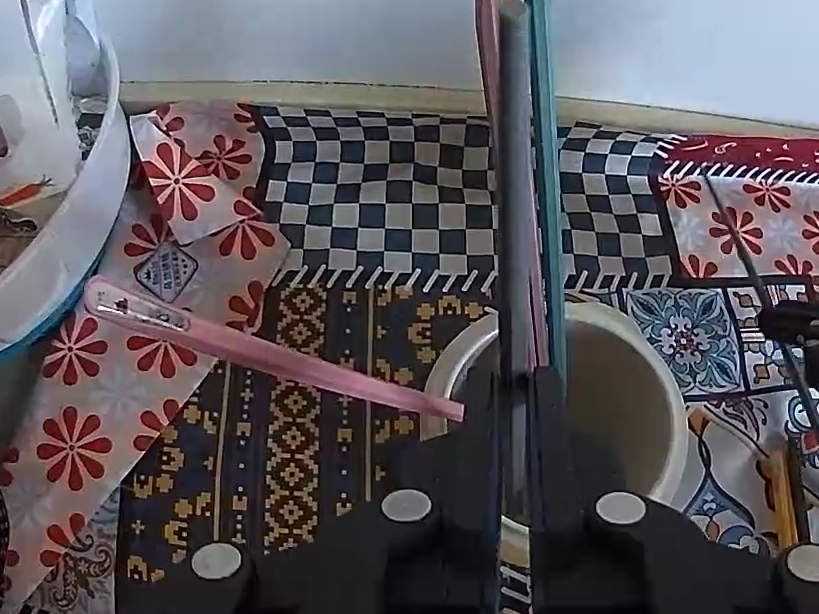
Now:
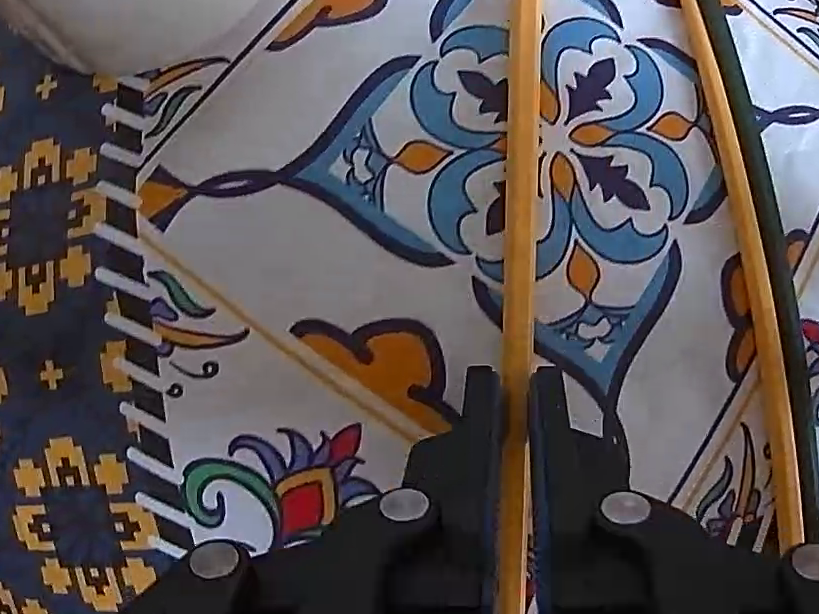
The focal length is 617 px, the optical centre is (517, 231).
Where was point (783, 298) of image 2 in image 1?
out of view
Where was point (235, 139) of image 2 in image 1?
hidden
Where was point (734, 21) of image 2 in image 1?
[810, 513]
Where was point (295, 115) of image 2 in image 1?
hidden
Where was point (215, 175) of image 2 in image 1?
hidden
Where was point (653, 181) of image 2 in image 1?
hidden
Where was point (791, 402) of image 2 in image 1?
out of view
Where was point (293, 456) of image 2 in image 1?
out of view
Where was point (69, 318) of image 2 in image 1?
out of view
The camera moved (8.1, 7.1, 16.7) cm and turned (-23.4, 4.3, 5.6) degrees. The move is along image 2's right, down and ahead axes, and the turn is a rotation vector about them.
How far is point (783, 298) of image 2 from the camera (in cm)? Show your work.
In image 1: out of view, so can't triangulate
Depth ≈ 14.1 cm
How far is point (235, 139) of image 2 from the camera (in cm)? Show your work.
In image 1: hidden, so can't triangulate
Depth ≈ 12.5 cm
